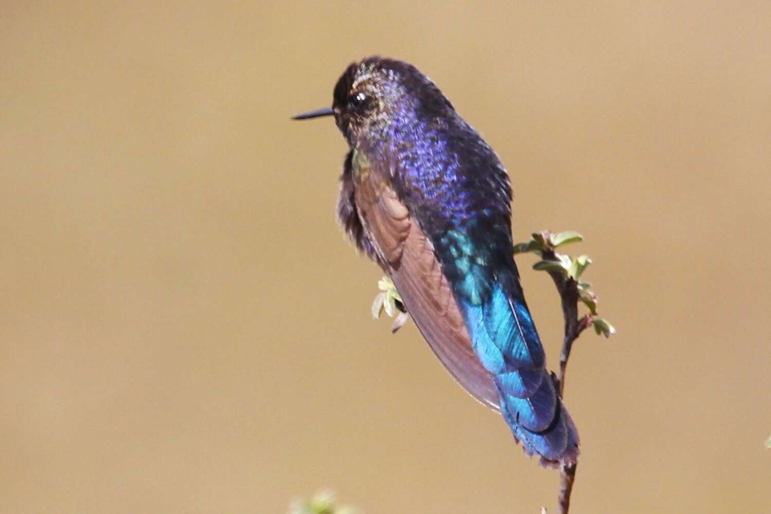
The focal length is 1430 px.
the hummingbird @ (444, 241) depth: 13.2in
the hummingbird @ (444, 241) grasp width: 1.3in
